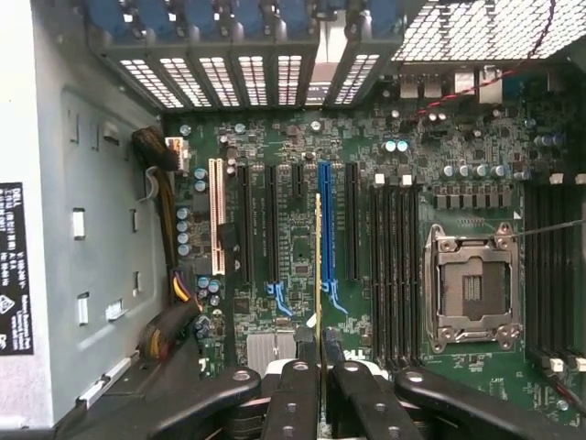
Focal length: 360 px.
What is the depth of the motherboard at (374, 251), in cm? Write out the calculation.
Real size ≈ 31.5 cm
Opposite edges: (178, 251), (579, 251)
Size in the image = 579 - 178 = 401 px
Distance from the camera = focal length * real size / size in the image = 360 * 31.5 / 401 = 28.3 cm
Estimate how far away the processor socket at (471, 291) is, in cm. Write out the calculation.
Real size ≈ 8.2 cm
Opposite edges: (470, 236), (473, 341)
Size in the image = sqrt((473 - 470)^2 + (341 - 236)^2) = 105 px
Distance from the camera = focal length * real size / size in the image = 360 * 8.2 / 105 = 28.1 cm
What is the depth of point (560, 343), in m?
0.284
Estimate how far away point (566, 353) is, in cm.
27.7
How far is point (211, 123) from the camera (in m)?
0.275
